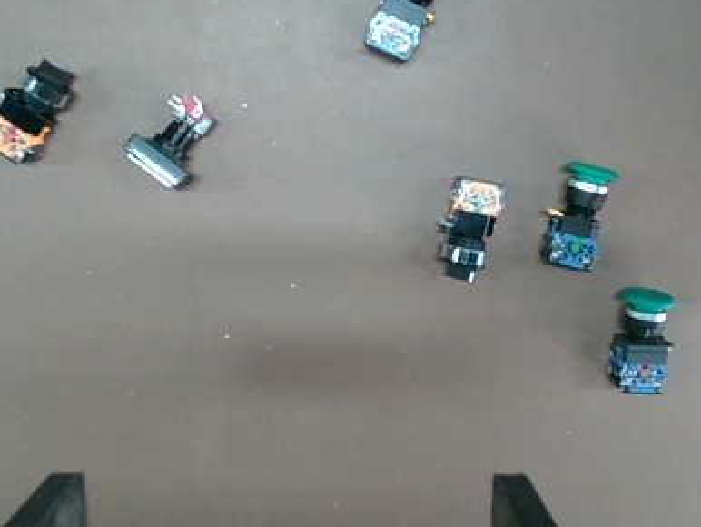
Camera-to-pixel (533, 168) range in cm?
54.4 centimetres.

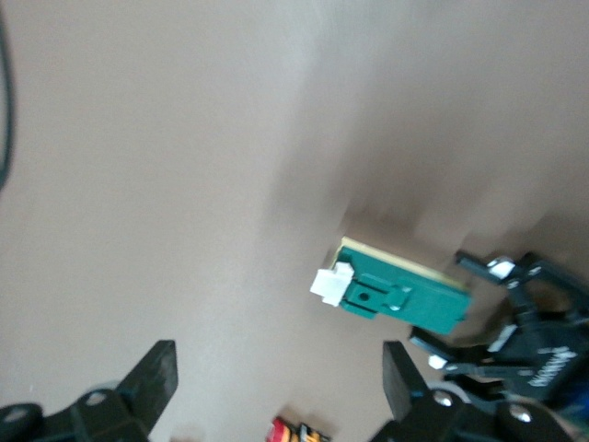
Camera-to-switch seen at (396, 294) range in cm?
29.7 centimetres.

